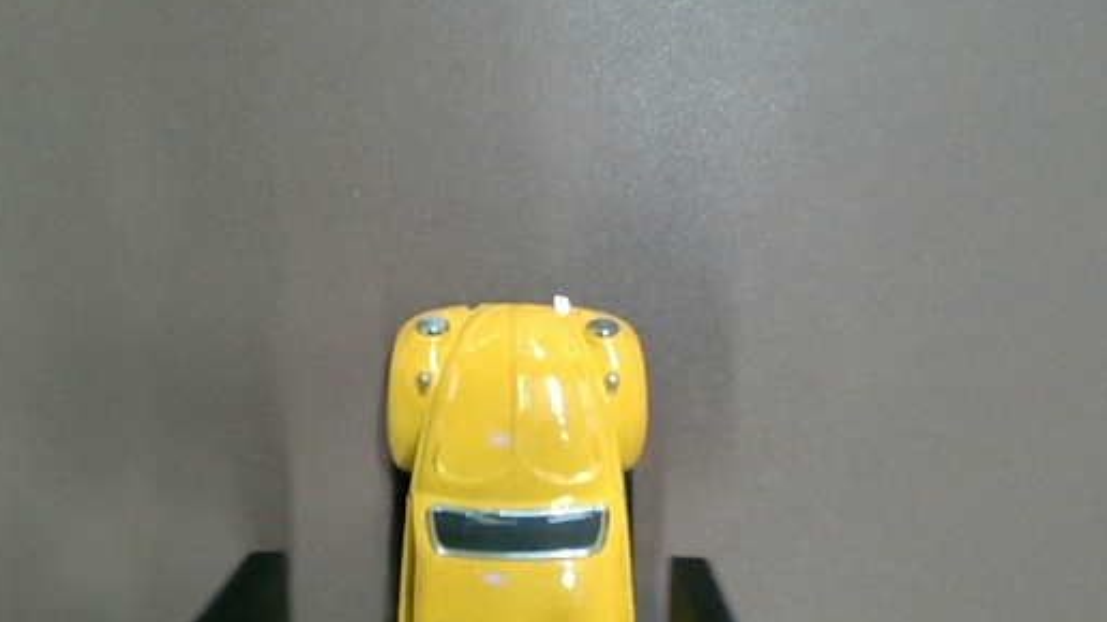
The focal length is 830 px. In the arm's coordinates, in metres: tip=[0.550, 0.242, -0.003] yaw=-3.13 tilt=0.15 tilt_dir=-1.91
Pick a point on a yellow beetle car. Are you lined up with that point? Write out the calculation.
Yellow beetle car: at (515, 595)
Where the gripper would land: (484, 588)
Error right in the image: about 0.005 m
Error up in the image: about 0.012 m
Image right, in the arm's axes = (cos(yaw), sin(yaw)) = (cos(-3.13), sin(-3.13)) = (-1.000, -0.012)
Image up, in the arm's axes = (-sin(yaw), cos(yaw)) = (0.012, -1.000)
Move = error right * image right + error up * image up = 0.005 * (-1.000, -0.012) + 0.012 * (0.012, -1.000) = (-0.005, -0.012) m
Goal = tip + move = (0.550, 0.242) + (-0.005, -0.012) = (0.545, 0.230) m
Length of the move = sqrt((-0.005)^2 + (-0.012)^2) = 0.013 m
Lined up (within 0.02 m)? 0.013 < 0.02, so yes
